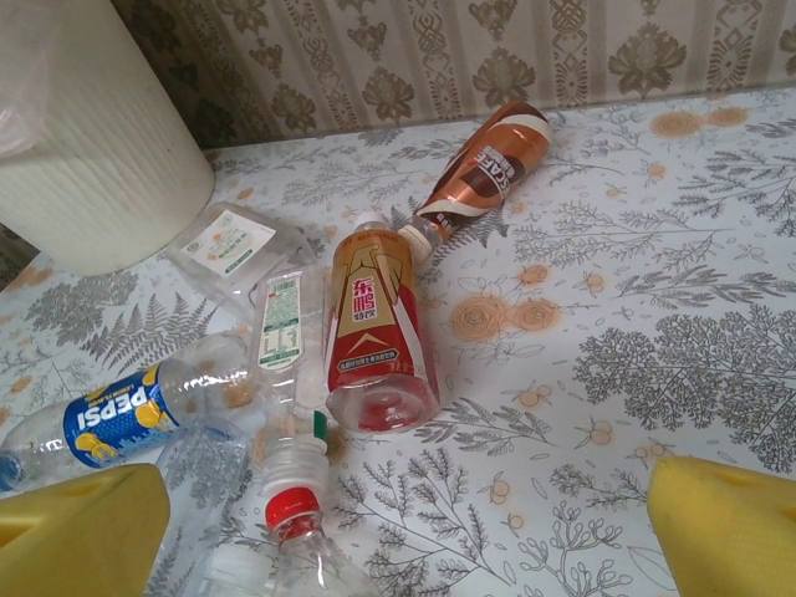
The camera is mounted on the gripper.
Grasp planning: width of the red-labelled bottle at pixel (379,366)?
Around 2.3 inches across.

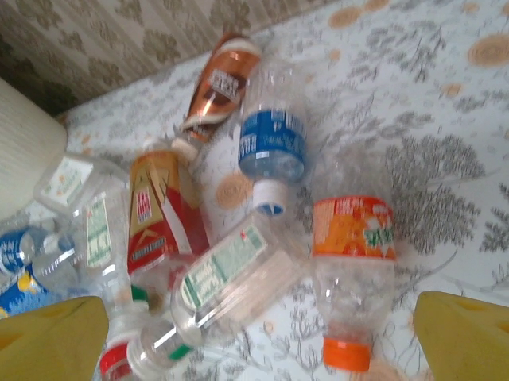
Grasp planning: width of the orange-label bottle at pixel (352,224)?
Around 2.1 inches across.

